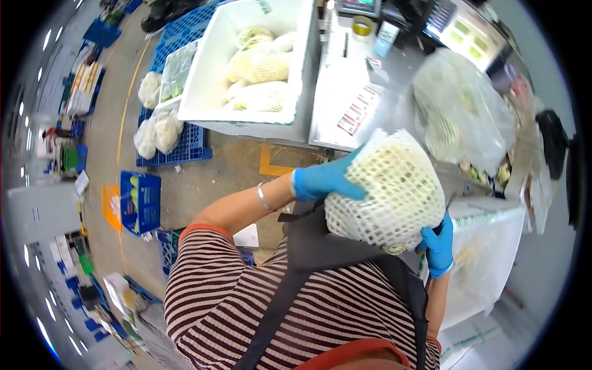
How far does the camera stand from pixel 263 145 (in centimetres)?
158.8

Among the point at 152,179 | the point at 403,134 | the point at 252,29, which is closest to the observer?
the point at 403,134

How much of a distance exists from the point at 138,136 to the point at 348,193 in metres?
1.924

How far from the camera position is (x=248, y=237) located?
1513 millimetres

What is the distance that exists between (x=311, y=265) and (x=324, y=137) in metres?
0.532

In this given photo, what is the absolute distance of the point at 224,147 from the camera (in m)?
1.607

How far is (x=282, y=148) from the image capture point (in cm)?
149.0

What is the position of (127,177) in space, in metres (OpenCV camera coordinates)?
(-1.763, -0.057, 1.465)

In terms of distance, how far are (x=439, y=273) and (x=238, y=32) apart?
116.8cm

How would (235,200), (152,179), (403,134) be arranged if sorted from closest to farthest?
(403,134) → (235,200) → (152,179)

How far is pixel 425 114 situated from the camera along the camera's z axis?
52.9cm

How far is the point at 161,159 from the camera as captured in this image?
1.540 m

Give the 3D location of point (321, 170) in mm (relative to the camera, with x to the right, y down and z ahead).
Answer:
(52, -21, 327)

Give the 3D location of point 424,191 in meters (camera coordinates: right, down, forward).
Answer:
(0.198, 0.013, 0.235)

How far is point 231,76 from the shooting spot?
73.8 centimetres

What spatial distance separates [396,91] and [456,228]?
61.2cm

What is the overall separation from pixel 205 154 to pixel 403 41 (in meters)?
1.628

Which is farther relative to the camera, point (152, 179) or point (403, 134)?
point (152, 179)

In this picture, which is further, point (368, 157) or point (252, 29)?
point (252, 29)

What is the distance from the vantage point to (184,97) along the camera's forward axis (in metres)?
0.567

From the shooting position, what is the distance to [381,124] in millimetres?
641

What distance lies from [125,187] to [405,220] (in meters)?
2.405

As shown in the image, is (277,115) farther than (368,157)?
Yes
